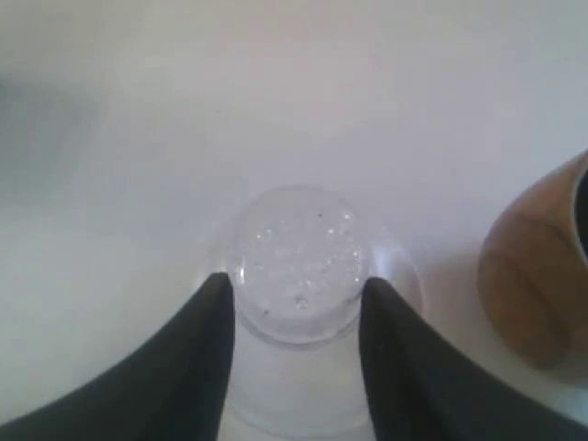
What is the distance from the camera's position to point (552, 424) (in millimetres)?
61

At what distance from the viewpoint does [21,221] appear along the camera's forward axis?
206 mm

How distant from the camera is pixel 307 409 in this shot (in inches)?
6.82

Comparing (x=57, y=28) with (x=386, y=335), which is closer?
(x=386, y=335)

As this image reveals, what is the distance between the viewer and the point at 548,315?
142 millimetres

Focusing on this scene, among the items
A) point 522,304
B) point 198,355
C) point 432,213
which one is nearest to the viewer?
point 198,355

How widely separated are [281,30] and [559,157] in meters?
0.15

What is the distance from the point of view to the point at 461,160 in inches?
8.36

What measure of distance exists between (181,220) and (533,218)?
0.14m

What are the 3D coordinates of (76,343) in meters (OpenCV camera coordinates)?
(-0.086, 0.049, 0.185)

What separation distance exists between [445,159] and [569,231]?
0.308 feet

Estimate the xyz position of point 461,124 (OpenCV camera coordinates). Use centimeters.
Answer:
(8.1, -4.6, 22.0)

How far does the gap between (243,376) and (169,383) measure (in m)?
0.11

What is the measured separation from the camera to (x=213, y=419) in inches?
3.96

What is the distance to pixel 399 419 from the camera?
0.09 m

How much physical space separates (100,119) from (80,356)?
4.44 inches

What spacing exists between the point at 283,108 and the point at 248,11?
70 mm

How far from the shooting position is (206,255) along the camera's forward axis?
197mm

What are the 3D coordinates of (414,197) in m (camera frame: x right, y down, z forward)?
(0.054, -0.010, 0.206)

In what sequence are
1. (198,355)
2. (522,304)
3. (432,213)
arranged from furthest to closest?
(432,213) → (522,304) → (198,355)

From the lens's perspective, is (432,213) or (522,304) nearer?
(522,304)

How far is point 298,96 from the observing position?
0.752 ft

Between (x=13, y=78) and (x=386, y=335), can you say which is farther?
(x=13, y=78)
